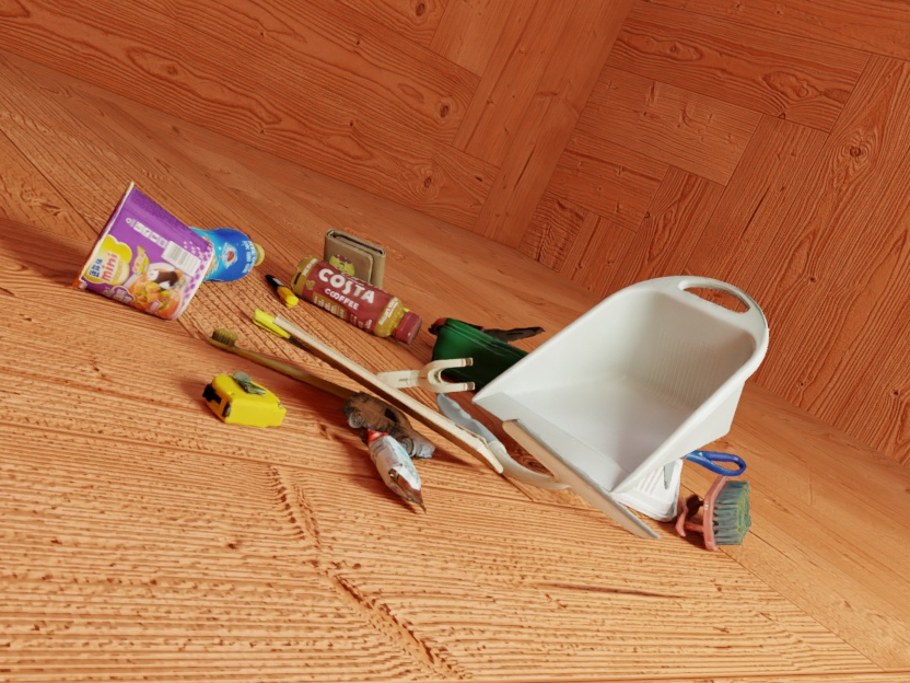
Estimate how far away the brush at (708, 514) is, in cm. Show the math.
Edges: (675, 522), (751, 521)
Real size across the line of sight ≈ 8.1 cm
Size in the image = sqrt((751 - 675)^2 + (522 - 521)^2) = 76 px
Focal length ≈ 1000 px
Depth = focal length * real size / size in the image = 1000 * 8.1 / 76 = 106.6 cm
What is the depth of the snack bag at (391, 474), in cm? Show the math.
Edges: (384, 433), (423, 511)
Real size across the line of sight ≈ 7.0 cm
Size in the image = sqrt((423 - 384)^2 + (511 - 433)^2) = 87 px
Depth = focal length * real size / size in the image = 1000 * 7.0 / 87 = 80.5 cm
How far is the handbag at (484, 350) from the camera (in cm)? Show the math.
Edges: (433, 324), (514, 364)
Real size across the line of sight ≈ 11.6 cm
Size in the image = sqrt((514 - 433)^2 + (364 - 324)^2) = 90 px
Depth = focal length * real size / size in the image = 1000 * 11.6 / 90 = 128.9 cm
